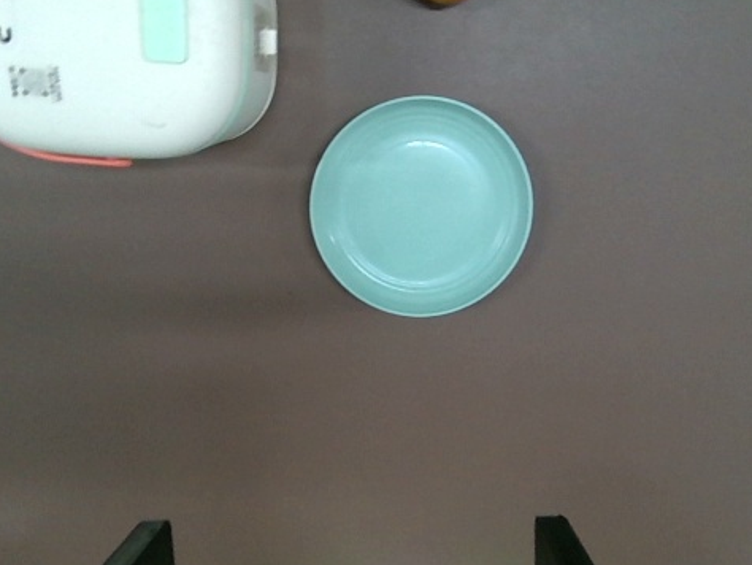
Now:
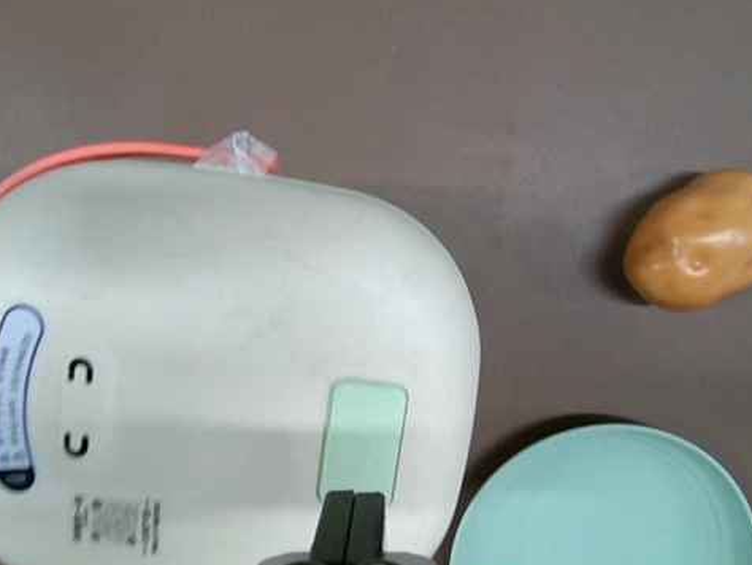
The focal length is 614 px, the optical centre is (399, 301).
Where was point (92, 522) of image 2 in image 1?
[22, 84]
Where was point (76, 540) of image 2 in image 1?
[15, 95]
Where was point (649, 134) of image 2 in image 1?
out of view
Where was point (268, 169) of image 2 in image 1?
out of view
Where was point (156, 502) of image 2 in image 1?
[55, 67]
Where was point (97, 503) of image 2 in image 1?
[22, 71]
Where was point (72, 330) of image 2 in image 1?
out of view
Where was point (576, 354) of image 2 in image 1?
[390, 52]
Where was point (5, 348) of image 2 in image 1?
out of view
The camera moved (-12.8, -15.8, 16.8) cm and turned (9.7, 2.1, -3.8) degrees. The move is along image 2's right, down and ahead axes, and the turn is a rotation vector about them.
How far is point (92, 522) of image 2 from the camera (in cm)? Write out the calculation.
In image 1: (22, 84)
Lens distortion: small
Corrected for the turn = (22, 84) rotated by (-9.7, -2.1, 3.8) degrees = (21, 168)
Shift in y = 168 - 522 = -354 px
Pixels from centre = 168 - 301 = -133 px
Depth = (focal length * move down - pixels from centre * move ahead) / shift = (614 * (-15.8) - (-133) * 16.8) / (-354) = (-9701.2 - (-2234.4)) / (-354) = -7466.8 / (-354) = 21.1 cm
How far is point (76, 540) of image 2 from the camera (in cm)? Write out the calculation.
In image 1: (15, 95)
Lens distortion: small
Corrected for the turn = (15, 95) rotated by (-9.7, -2.1, 3.8) degrees = (12, 177)
Shift in y = 177 - 540 = -363 px
Pixels from centre = 177 - 301 = -124 px
Depth = (focal length * move down - pixels from centre * move ahead) / shift = (614 * (-15.8) - (-124) * 16.8) / (-363) = (-9701.2 - (-2083.2)) / (-363) = -7618 / (-363) = 21.0 cm
